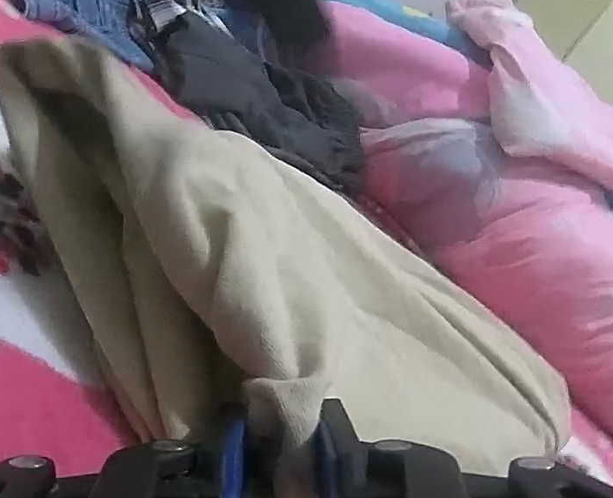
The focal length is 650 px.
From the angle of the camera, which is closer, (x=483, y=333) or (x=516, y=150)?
(x=483, y=333)

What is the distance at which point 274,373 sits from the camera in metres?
0.14

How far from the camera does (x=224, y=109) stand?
25.04 inches

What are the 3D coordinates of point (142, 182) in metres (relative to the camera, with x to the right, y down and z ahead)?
(-0.041, -0.017, 0.158)

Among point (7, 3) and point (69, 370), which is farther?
point (7, 3)

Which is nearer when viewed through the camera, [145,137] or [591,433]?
[145,137]

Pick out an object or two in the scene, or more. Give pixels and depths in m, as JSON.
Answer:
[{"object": "beige garment", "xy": [244, 249], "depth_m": 0.154}]

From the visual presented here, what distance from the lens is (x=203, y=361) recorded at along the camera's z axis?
0.503 ft

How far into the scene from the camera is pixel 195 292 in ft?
0.49

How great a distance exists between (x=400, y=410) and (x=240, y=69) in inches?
20.73

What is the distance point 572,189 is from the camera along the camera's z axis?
76.8 cm

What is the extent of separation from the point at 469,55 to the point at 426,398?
2.426 ft

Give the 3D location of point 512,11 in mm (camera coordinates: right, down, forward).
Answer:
(325, -371, 939)

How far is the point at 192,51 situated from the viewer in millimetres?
615

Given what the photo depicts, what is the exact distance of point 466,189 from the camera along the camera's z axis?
0.76 meters

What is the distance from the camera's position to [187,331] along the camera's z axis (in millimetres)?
155

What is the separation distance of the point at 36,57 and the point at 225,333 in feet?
0.32

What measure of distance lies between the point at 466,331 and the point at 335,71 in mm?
663
